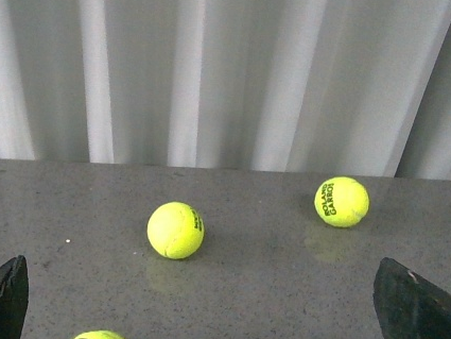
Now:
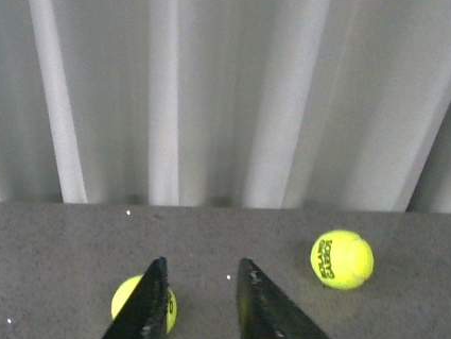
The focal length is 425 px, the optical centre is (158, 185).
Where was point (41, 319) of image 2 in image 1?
[83, 243]
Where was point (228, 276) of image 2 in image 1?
[243, 218]
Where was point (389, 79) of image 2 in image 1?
[379, 53]
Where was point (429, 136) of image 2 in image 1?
[413, 103]
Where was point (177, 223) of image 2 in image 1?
[195, 180]
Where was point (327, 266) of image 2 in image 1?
[329, 204]
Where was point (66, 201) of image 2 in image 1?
[93, 161]
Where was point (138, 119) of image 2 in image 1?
[163, 85]
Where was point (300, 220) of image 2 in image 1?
[303, 180]
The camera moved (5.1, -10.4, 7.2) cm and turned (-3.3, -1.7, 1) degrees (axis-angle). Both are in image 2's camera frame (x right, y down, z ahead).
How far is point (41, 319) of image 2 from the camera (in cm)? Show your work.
Same point in image 1: (83, 243)
Lens distortion: small
With the camera's turn undone = (83, 243) rotated by (3.3, 1.7, -1) degrees = (97, 219)
Shift in y = 219 - 319 = -100 px
Pixels from centre = 219 - 185 = 34 px
Depth = (focal length × move down - pixels from centre × move ahead) / shift = (425 × (-10.4) - 34 × 7.2) / (-100) = (-4420 - 244.8) / (-100) = -4664.8 / (-100) = 46.6 cm
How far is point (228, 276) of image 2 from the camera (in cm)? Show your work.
Same point in image 1: (243, 218)
Lens distortion: small
With the camera's turn undone = (243, 218) rotated by (3.3, 1.7, -1) degrees = (256, 192)
Shift in y = 192 - 276 = -84 px
Pixels from centre = 192 - 185 = 7 px
Depth = (focal length × move down - pixels from centre × move ahead) / shift = (425 × (-10.4) - 7 × 7.2) / (-84) = (-4420 - 50.4) / (-84) = -4470.4 / (-84) = 53.2 cm
